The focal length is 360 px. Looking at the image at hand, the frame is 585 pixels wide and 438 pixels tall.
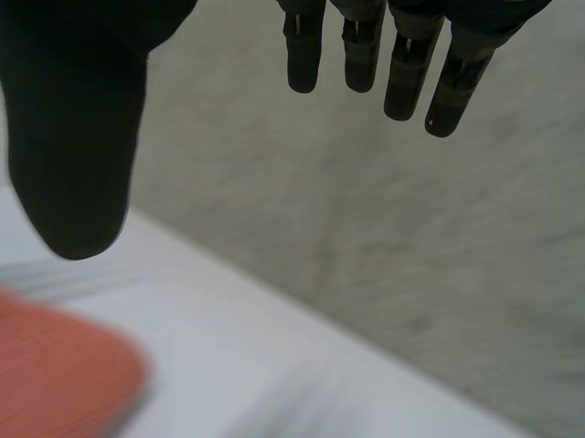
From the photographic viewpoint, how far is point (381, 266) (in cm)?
58.2

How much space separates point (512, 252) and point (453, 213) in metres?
0.093

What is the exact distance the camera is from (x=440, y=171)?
1.766ft

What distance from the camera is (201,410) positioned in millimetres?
352

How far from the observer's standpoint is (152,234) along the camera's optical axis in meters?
0.721

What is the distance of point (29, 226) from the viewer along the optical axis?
558mm

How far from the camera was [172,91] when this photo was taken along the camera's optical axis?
0.750 metres

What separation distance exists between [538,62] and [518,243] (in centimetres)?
24.7

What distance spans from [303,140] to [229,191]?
178 millimetres

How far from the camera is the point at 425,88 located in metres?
0.539

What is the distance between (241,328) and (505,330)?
0.377 m

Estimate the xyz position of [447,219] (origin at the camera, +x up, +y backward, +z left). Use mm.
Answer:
(-5, -538, -237)

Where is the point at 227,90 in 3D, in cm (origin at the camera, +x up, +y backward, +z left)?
(24.1, -69.2, 11.9)

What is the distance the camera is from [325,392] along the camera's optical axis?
0.443 metres

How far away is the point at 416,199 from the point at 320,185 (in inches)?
6.26

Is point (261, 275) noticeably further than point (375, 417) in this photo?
Yes

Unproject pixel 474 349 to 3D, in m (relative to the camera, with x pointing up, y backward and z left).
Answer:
(-0.199, -0.529, -0.275)

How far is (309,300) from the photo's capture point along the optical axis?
25.13 inches

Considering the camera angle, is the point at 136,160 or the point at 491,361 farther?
the point at 136,160

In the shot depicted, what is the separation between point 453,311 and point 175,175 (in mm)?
580

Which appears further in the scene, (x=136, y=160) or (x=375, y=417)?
(x=136, y=160)
